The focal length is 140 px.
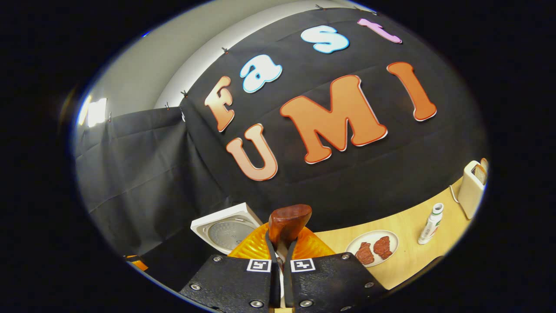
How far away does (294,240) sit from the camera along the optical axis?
9.8cm

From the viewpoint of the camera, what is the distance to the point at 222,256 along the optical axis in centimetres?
6.2

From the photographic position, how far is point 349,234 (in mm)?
476

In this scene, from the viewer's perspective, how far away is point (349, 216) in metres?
0.595

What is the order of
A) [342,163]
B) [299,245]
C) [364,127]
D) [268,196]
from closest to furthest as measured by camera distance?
[299,245]
[364,127]
[342,163]
[268,196]

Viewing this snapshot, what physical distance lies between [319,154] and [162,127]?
107.9cm

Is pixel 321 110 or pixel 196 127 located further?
pixel 196 127

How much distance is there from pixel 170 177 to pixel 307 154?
81.0 centimetres

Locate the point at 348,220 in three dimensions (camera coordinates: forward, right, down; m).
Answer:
(0.604, 0.359, 0.367)

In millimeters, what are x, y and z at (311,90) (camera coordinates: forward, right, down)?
(490, 127, -311)

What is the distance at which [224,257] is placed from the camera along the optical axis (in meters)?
0.062

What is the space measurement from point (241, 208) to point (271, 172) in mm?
379

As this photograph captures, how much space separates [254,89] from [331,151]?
48.7 cm

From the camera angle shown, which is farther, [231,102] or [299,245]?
[231,102]

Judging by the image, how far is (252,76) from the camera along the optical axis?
576 millimetres

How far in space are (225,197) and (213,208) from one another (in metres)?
0.135

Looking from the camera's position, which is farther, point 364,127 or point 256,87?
point 256,87

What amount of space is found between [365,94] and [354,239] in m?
0.636

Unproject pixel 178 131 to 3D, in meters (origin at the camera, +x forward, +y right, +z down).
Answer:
(0.839, -0.766, -0.233)

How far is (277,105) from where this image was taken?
0.574 metres

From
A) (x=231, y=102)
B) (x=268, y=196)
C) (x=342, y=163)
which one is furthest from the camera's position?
(x=268, y=196)

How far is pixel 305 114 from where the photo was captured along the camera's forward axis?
0.535 metres

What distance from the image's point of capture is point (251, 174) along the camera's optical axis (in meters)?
0.781
